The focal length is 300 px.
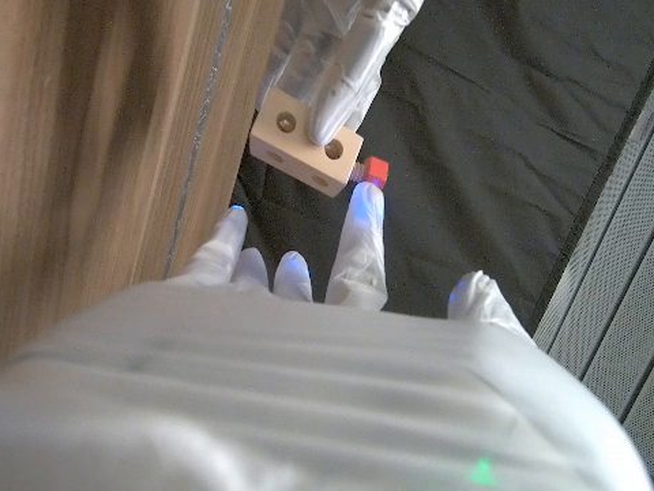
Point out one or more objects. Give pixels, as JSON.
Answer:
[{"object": "wooden block", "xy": [307, 147]}, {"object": "screw", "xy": [376, 172]}]

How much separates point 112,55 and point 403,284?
2.167 feet

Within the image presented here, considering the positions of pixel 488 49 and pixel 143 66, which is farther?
pixel 488 49

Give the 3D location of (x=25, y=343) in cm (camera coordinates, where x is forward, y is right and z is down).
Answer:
(21.2, -21.3, 6.4)

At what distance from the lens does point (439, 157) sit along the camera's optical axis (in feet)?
2.284

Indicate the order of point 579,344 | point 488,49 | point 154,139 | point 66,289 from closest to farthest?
point 66,289, point 154,139, point 488,49, point 579,344

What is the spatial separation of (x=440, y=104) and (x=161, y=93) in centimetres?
58.1

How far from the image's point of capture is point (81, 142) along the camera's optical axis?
0.208m

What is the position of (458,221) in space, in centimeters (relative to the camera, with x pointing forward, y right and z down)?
(72.5, 31.0, -5.1)

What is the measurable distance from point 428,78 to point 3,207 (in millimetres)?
707

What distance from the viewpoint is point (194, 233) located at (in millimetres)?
492

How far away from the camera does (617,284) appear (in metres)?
1.290

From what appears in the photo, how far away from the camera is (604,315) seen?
1.308 meters

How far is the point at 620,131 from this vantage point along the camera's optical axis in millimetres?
718

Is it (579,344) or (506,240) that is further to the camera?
(579,344)

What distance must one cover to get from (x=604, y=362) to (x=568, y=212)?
0.946 m

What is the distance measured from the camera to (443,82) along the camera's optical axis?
669 mm

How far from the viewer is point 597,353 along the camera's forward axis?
1.306 m
